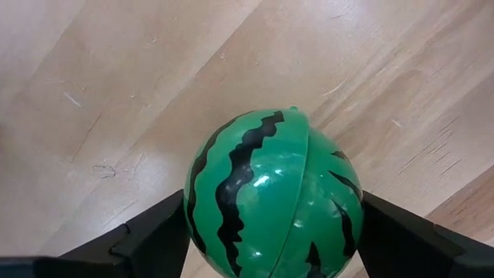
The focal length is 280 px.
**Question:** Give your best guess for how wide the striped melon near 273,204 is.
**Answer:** 5.7 centimeters

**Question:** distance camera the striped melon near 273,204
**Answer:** 7.3 centimeters

